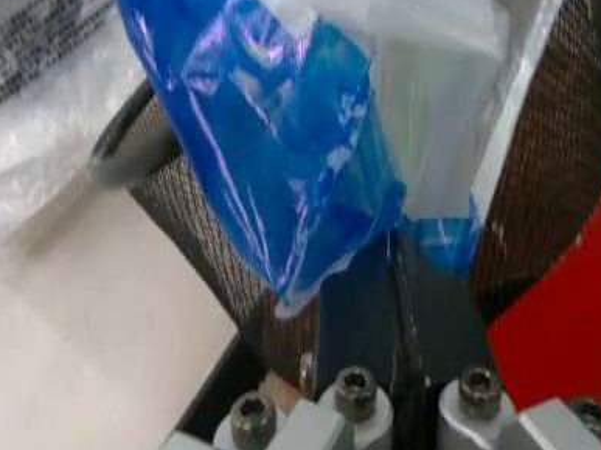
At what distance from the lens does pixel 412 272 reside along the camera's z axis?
110mm

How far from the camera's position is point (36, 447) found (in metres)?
0.407

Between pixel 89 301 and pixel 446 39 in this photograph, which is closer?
pixel 446 39

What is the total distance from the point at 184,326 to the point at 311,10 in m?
0.398

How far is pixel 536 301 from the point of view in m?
0.163

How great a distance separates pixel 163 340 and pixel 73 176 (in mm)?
138

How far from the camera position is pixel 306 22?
10.8 centimetres

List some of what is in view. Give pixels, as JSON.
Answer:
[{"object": "garbage bag", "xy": [275, 117]}]

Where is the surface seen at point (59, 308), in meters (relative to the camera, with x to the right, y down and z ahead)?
(-0.191, 0.050, 0.414)

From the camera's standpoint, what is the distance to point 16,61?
37.4cm

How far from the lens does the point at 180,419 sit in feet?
1.555

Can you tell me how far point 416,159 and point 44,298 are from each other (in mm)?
374

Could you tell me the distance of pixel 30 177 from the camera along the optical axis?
37.1cm

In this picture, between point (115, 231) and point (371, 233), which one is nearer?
point (371, 233)

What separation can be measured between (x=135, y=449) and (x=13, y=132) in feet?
0.723

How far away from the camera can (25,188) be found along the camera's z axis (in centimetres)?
36.9

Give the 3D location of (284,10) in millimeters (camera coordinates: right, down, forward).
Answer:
(-3, -34, 108)

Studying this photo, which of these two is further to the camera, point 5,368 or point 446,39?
point 5,368
